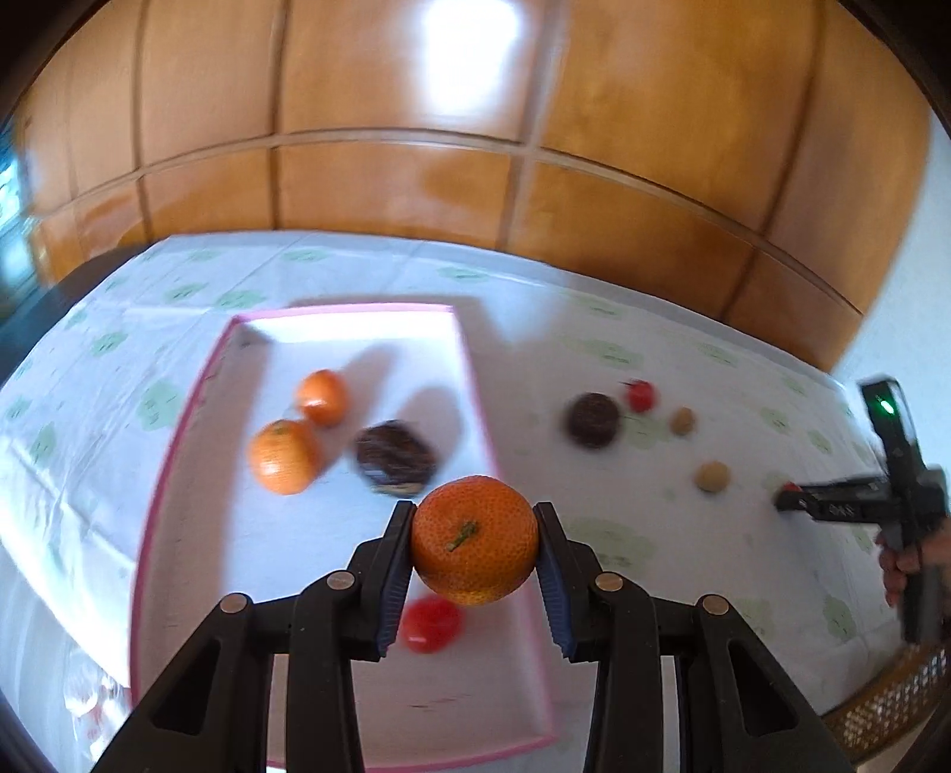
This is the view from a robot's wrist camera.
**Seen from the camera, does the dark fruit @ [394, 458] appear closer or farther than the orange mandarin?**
Farther.

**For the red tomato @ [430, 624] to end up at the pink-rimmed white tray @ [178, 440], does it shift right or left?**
Left.

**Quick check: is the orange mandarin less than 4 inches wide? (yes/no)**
Yes.

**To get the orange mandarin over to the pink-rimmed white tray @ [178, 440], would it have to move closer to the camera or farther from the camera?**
Farther.

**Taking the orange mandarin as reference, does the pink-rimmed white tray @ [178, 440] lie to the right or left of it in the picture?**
Left.

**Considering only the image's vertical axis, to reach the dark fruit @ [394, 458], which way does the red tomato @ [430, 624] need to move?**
Up.

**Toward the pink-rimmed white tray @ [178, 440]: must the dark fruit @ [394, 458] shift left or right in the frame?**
Left.

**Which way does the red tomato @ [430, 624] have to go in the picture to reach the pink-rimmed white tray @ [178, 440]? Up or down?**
Up.

